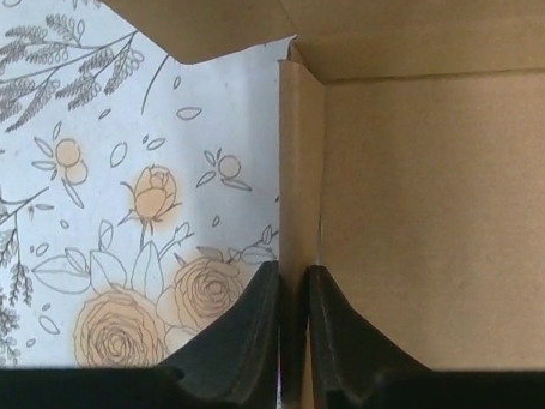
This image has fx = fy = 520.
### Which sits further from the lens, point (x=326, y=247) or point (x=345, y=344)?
point (x=326, y=247)

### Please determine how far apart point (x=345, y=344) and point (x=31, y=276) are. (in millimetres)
approx. 153 mm

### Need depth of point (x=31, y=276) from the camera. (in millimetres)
approx. 200 mm

